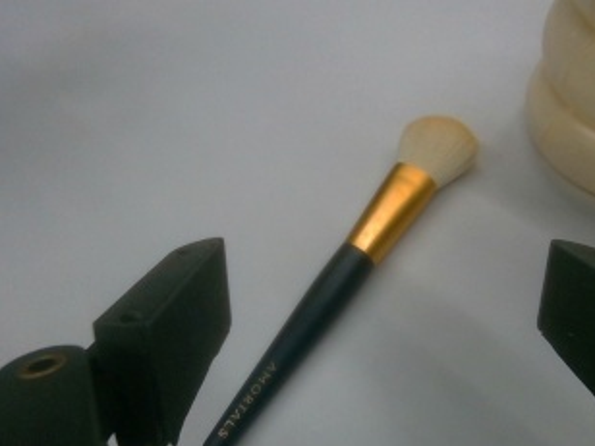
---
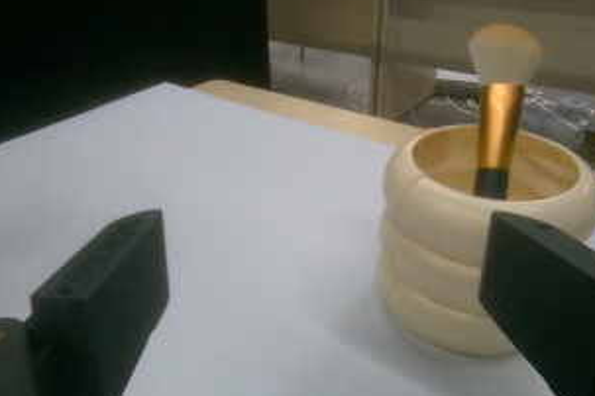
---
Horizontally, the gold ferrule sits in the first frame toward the right.
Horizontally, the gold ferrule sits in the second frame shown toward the right.
